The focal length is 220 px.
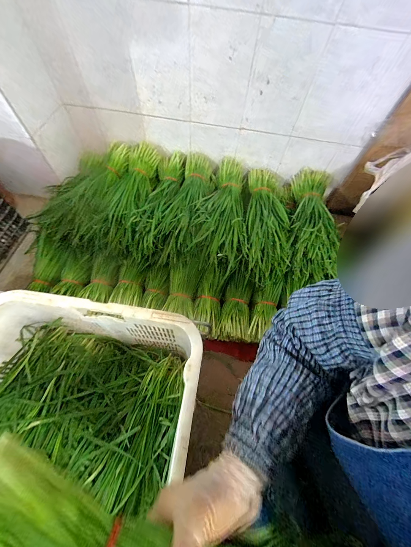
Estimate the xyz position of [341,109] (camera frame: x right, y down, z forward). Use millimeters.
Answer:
(489, -592, 780)

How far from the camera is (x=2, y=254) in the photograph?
862 mm

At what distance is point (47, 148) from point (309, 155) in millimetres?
1060

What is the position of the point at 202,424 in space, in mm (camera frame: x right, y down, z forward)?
(-10, 470, 672)

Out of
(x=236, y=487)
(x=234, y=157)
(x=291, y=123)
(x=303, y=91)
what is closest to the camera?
(x=236, y=487)

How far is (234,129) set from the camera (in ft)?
2.887

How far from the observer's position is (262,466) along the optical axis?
213mm

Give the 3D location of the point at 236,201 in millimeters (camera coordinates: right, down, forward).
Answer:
(126, -291, 881)

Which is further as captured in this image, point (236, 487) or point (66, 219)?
point (66, 219)

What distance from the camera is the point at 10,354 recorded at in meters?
0.503

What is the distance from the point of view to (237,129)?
87.8cm

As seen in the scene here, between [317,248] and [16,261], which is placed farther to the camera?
[16,261]

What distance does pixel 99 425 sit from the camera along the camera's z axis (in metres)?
0.519

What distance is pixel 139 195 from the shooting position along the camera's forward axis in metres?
0.887

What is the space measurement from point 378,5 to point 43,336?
1.223 meters

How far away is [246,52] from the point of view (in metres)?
0.657

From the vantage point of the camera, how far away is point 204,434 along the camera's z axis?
0.654 metres

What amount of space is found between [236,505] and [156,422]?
405mm

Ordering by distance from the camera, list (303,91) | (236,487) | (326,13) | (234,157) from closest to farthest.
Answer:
(236,487), (326,13), (303,91), (234,157)

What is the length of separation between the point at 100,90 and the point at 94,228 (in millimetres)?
545

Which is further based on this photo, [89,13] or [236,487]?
[89,13]

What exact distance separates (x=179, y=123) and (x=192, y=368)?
94.3 centimetres

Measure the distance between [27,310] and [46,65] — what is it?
2.875 feet
